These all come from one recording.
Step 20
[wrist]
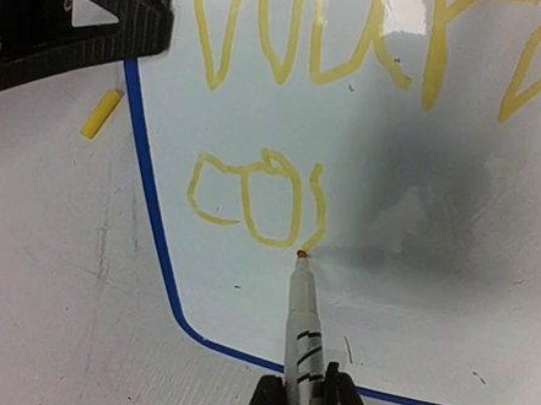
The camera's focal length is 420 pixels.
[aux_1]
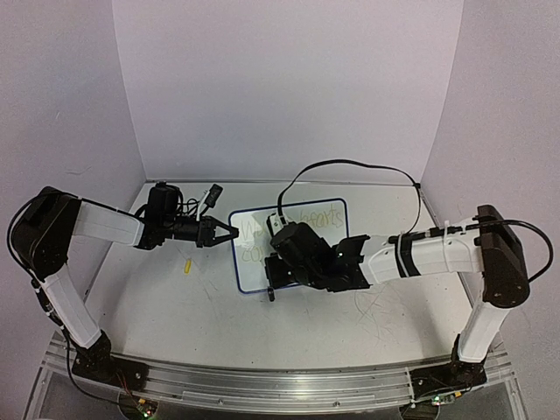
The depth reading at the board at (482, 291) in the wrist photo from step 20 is 0.128 m.
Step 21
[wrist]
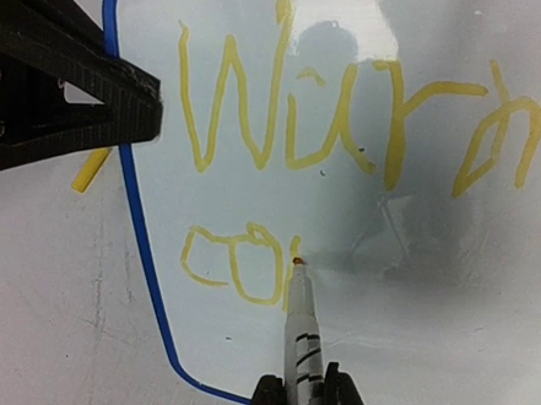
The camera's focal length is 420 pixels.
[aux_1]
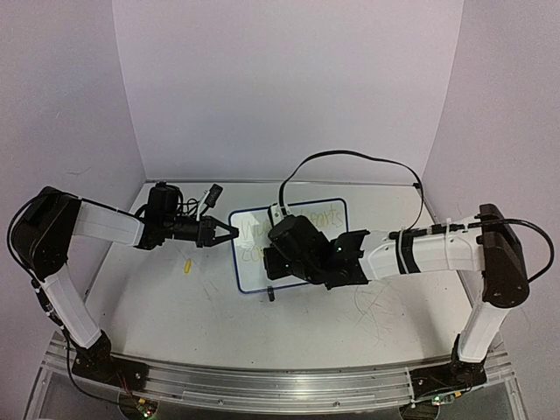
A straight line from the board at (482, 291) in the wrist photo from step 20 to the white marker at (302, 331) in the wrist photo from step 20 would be 0.067 m long.
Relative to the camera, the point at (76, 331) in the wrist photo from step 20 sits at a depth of 0.254 m.
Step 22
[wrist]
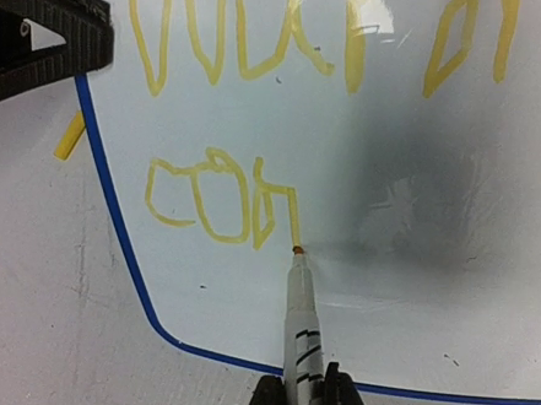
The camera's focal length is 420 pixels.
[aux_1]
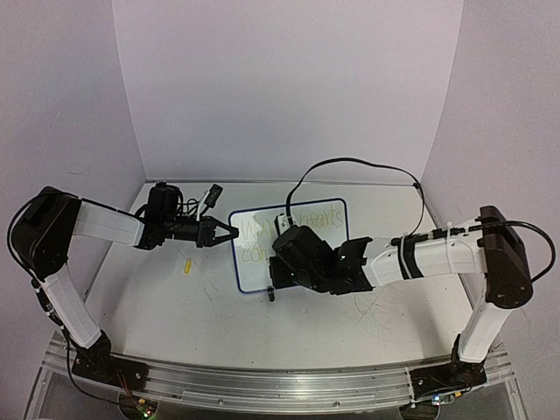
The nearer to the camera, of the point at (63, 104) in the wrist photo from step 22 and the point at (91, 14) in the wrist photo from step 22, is the point at (91, 14) in the wrist photo from step 22.
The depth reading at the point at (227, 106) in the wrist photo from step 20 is 0.128 m.
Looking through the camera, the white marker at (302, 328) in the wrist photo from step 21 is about 0.109 m away.
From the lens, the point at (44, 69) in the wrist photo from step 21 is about 0.123 m away.
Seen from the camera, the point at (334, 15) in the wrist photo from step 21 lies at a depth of 0.105 m.
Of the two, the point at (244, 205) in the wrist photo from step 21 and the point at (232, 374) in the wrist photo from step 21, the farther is the point at (232, 374) in the wrist photo from step 21.
